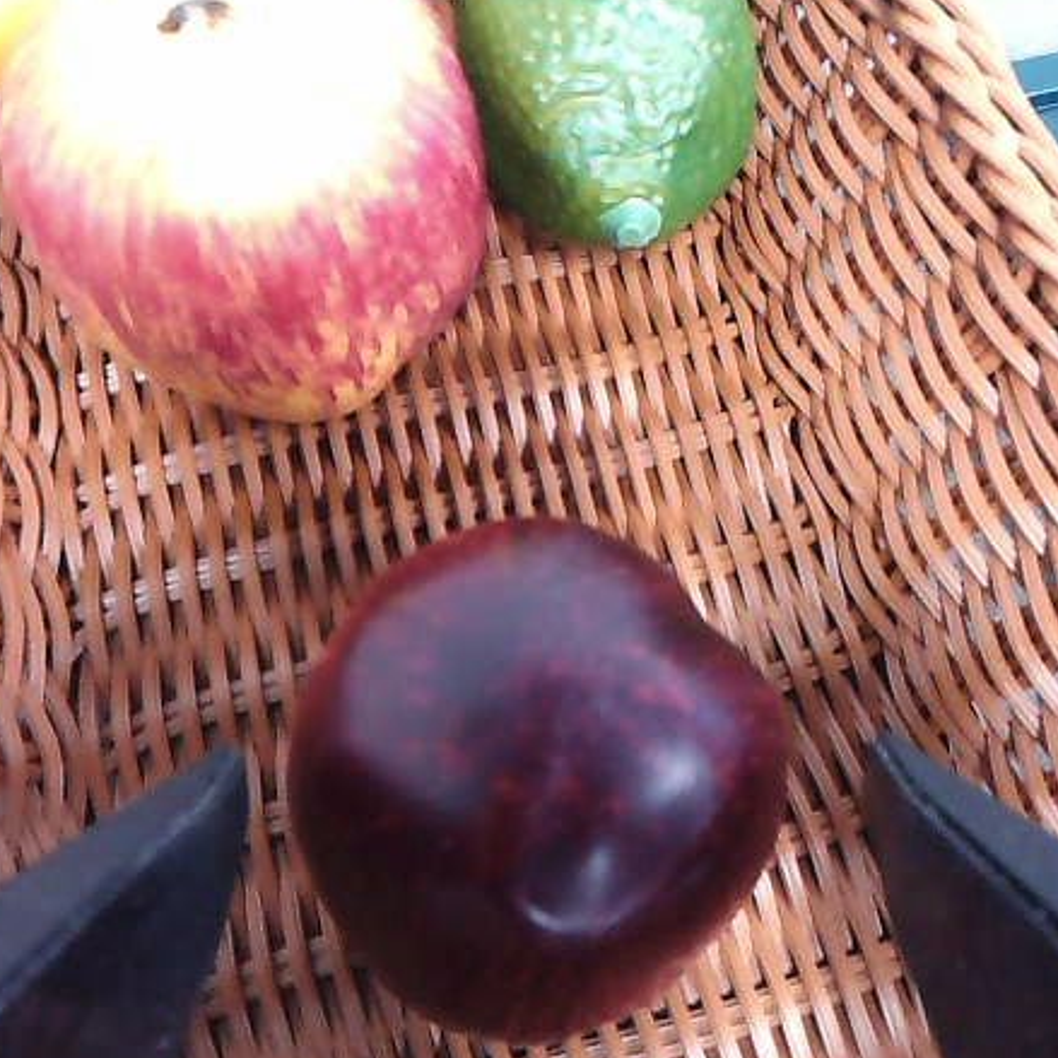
Query: If the wrist camera were rolled a half turn about its viewing axis before the shot, which side of the red-yellow fruit located at <242, 169> would the plum appear on, right or left? Answer in JSON.
Result: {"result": "left"}
Query: If a box is put right beside the plum on its right-hand side in the picture, is it horizontally closer to the red-yellow fruit located at <242, 169> than the plum is? Answer in JSON.
Result: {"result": "no"}
Query: Which of the red-yellow fruit located at <242, 169> or the plum would a wiper moving upward from the image's bottom border reach sooner? Answer in JSON.
Result: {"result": "the plum"}
